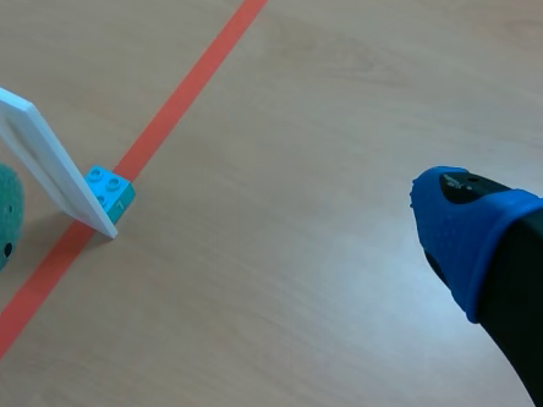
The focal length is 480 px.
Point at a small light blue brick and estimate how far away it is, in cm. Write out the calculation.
Pixel: (110, 187)
Opposite edges: (89, 170), (126, 207)
Span in pixels = sqrt((126 - 89)^2 + (207 - 170)^2) = 52 px
True span: about 3.9 cm
Distance = focal length * true span / span in pixels = 480 * 3.9 / 52 = 36.0 cm
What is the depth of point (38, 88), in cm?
41.9
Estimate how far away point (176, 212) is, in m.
0.36
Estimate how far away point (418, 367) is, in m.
0.30
